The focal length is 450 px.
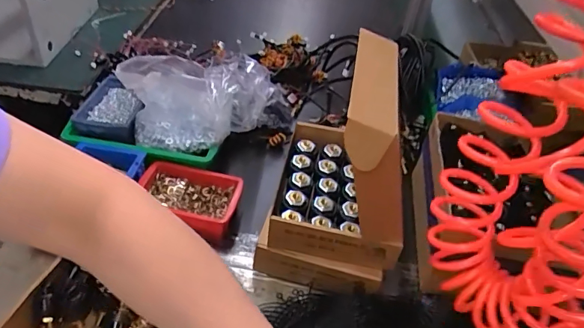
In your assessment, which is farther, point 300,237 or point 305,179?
point 305,179

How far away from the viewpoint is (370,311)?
0.555m

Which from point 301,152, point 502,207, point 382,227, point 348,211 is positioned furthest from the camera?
point 301,152

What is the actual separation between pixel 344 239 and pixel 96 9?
98.6 centimetres

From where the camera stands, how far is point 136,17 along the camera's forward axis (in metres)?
1.192

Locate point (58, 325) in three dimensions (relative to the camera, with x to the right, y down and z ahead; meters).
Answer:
(-0.279, 0.192, 0.535)

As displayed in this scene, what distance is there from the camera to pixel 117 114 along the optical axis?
0.758 m

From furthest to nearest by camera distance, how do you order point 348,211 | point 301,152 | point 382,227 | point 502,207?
point 301,152, point 348,211, point 382,227, point 502,207

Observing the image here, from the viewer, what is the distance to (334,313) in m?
0.564

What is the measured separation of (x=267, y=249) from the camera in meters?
0.601

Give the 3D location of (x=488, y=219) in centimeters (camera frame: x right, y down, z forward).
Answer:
(20.8, 5.8, 47.6)

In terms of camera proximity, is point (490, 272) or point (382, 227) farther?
point (382, 227)

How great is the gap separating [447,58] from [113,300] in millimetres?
852

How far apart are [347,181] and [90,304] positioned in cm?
37.7

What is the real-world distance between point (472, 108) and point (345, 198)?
0.381m

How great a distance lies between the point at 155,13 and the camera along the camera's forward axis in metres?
1.201

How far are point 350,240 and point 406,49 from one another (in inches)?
21.47

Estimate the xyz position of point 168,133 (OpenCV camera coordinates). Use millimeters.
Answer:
(-195, -48, 713)

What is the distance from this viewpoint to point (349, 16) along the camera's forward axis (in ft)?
4.745

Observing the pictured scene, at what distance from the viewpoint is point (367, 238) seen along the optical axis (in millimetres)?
564

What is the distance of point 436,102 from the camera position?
0.860 metres

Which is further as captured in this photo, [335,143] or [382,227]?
[335,143]

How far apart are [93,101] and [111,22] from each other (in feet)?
1.596
